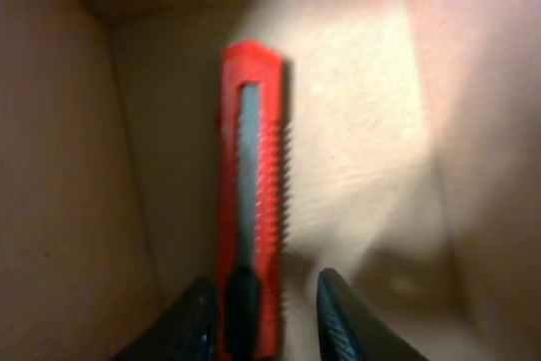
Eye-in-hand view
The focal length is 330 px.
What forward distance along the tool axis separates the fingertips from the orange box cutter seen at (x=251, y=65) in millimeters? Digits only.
65
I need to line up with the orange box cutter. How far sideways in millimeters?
left 7
